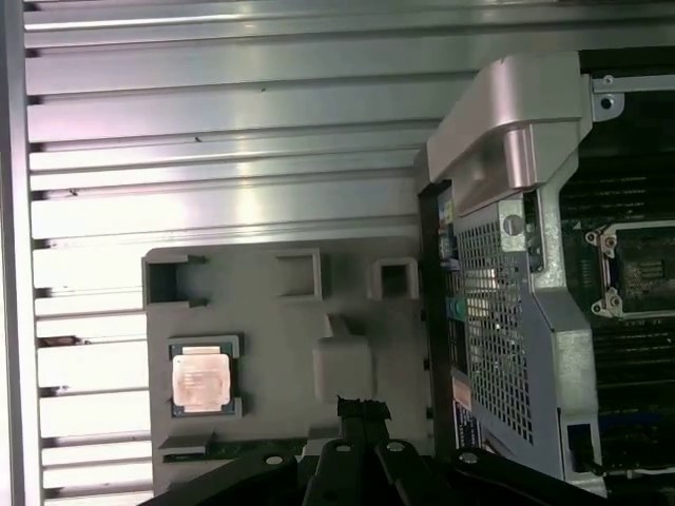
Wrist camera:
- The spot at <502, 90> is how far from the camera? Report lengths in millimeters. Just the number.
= 180
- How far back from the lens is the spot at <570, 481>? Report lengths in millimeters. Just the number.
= 171
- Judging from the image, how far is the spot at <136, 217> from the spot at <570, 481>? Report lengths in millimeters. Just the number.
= 333
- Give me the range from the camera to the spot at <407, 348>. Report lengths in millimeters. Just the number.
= 334
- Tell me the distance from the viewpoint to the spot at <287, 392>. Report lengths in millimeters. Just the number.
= 329
